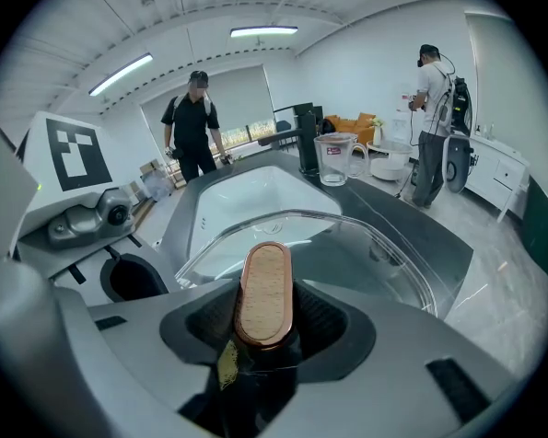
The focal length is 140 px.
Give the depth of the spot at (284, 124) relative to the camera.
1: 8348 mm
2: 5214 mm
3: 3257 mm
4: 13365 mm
3
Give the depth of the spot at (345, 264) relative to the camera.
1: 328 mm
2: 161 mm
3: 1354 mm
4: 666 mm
2
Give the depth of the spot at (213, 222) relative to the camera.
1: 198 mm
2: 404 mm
2
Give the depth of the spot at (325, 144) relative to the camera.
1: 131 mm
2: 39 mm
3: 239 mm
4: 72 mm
3
